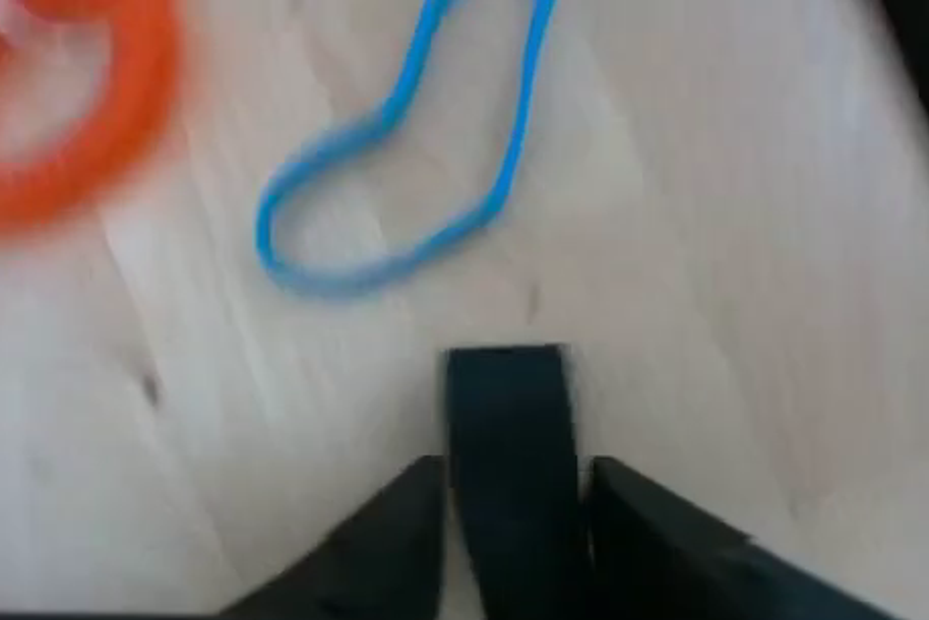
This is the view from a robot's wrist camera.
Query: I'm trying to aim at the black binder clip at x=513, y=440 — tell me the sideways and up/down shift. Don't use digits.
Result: Left by zero centimetres / up by one centimetre.
